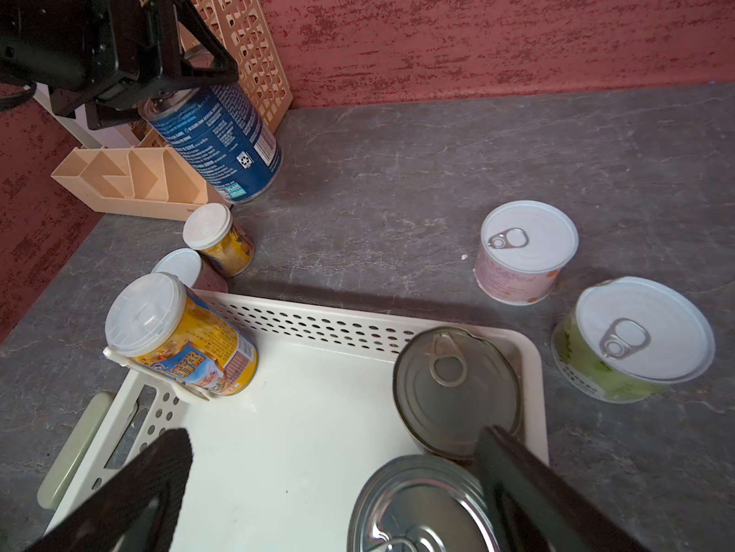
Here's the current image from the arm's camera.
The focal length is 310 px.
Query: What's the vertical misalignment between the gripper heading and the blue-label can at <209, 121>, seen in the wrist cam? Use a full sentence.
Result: In the gripper's frame, the blue-label can at <209, 121> sits relative to its pointing line, up or down, at 7.6 cm up.
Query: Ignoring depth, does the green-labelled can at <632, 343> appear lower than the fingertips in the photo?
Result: No.
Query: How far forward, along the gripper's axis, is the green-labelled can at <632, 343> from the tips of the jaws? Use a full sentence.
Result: The approach-axis offset between the TCP and the green-labelled can at <632, 343> is 11.3 cm.
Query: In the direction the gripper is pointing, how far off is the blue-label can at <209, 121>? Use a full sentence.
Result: Counting only the direction the gripper points, the blue-label can at <209, 121> is ahead of the jaw tips by 22.2 cm.
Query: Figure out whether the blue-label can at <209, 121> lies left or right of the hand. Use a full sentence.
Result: To bring the tool in line with the blue-label can at <209, 121>, nudge it left.
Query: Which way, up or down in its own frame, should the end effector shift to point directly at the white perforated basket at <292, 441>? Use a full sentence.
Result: In the gripper frame, pointing straight at the white perforated basket at <292, 441> requires the gripper to move down.
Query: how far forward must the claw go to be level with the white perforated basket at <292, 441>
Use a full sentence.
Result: Ignoring sideways offset, the white perforated basket at <292, 441> is ahead of the fingertips along the approach axis by 13.7 cm.
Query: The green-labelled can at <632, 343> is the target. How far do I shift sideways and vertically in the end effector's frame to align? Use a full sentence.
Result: To line the gripper up with the green-labelled can at <632, 343> in its own frame, it should move 21.4 cm right and 5.3 cm down.
